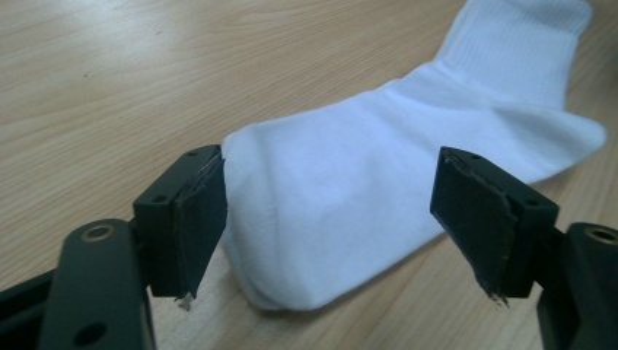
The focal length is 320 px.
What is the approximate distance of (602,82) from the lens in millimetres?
206

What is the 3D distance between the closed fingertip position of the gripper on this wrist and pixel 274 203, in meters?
0.03

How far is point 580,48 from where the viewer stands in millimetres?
223

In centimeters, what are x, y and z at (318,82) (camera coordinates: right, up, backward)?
(0.5, 5.4, -18.4)

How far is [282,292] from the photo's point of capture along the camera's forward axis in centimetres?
11.9

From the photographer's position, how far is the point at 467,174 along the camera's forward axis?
8.6cm

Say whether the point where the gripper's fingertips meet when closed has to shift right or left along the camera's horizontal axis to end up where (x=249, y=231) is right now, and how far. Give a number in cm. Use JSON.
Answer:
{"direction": "left", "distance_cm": 3.3}

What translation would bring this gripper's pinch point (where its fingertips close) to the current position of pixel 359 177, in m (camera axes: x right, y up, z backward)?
(0.013, 0.001, -0.035)

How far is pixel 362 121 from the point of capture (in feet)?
0.53

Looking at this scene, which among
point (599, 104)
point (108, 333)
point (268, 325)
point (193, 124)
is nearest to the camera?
point (108, 333)

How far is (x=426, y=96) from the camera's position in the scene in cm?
17.3

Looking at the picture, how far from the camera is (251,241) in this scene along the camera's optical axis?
0.12m

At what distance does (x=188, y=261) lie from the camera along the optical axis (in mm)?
75

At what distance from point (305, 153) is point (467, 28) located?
14.9cm

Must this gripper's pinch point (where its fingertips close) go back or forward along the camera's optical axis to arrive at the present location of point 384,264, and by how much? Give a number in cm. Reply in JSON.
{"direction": "forward", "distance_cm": 1.9}

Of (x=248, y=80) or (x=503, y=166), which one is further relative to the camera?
(x=248, y=80)

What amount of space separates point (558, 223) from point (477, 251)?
10.1 centimetres

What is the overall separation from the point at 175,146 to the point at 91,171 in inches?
1.50

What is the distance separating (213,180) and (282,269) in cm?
5.0

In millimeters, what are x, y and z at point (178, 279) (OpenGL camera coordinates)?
(-30, -24, -72)

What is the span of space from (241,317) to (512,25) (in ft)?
0.79

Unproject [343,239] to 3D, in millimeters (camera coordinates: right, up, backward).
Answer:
(14, -27, -132)

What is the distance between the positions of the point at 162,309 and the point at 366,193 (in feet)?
0.31

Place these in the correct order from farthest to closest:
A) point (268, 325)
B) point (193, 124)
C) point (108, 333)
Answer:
point (193, 124), point (268, 325), point (108, 333)

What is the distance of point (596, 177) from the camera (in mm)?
167

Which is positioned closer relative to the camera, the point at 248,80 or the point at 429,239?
the point at 429,239

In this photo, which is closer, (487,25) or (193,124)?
(193,124)
